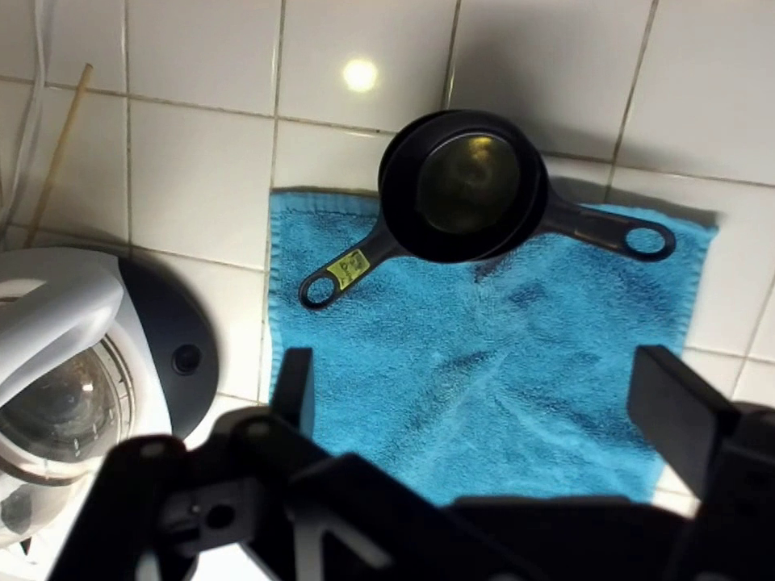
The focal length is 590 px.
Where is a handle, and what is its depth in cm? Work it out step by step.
Position in the image: (594, 227)
Edges: (546, 209), (674, 249)
Size in the image = √((674 - 546)² + (249 - 209)²) = 134 px
True size ≈ 7.6 cm
Depth = focal length · true size / size in the image = 590 · 7.6 / 134 = 33.5 cm
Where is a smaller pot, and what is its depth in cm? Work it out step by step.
Position in the image: (472, 200)
Edges: (464, 111), (485, 258)
Size in the image = √((485 - 464)² + (258 - 111)²) = 148 px
True size ≈ 8.8 cm
Depth = focal length · true size / size in the image = 590 · 8.8 / 148 = 35.1 cm
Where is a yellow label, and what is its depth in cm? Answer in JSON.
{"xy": [349, 267], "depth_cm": 37.7}
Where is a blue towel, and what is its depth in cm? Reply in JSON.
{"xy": [472, 353], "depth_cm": 42.2}
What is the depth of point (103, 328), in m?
0.41
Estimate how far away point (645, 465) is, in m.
0.41
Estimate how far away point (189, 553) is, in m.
0.11
